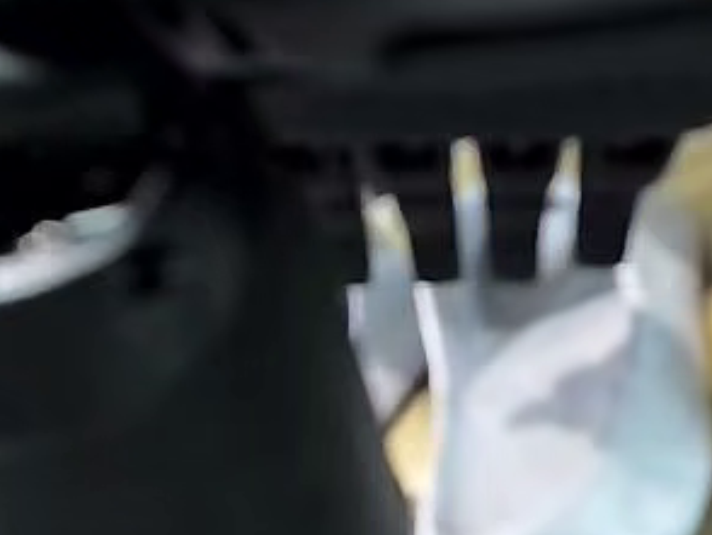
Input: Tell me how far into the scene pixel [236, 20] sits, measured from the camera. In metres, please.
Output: 0.055 meters
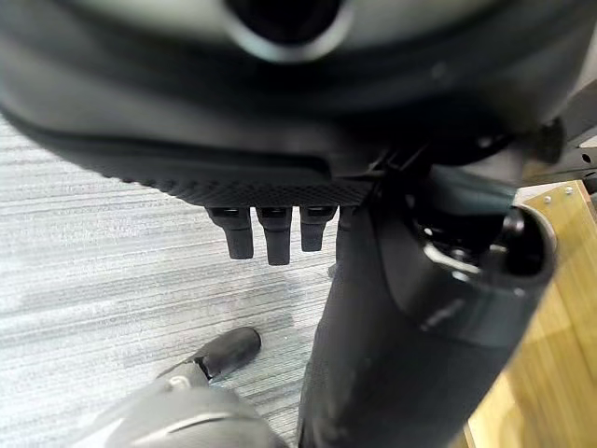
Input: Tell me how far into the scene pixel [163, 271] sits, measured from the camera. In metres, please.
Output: 0.577 meters
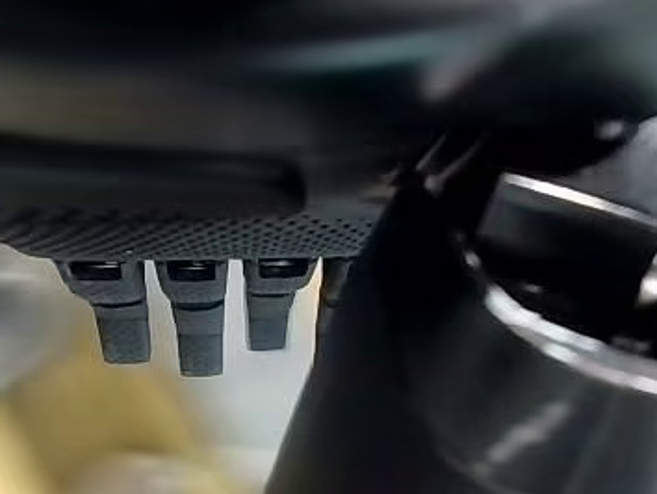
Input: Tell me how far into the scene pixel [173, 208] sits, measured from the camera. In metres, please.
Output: 0.068 meters
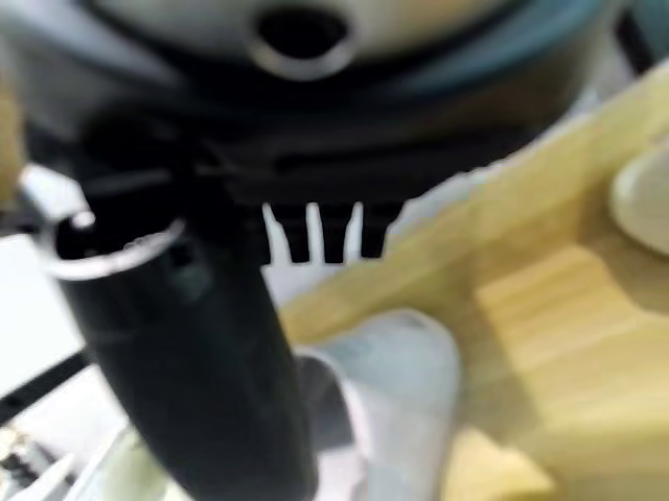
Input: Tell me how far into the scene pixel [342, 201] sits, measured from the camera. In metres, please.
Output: 0.069 meters
